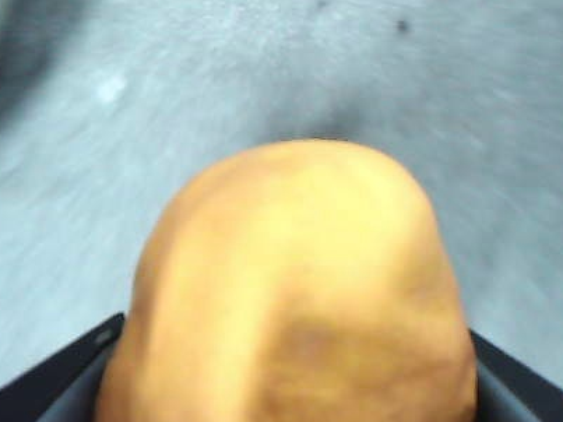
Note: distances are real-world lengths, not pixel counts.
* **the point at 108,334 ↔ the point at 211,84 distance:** 9.3 centimetres
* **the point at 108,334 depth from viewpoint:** 11.6 centimetres
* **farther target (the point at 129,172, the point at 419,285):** the point at 129,172
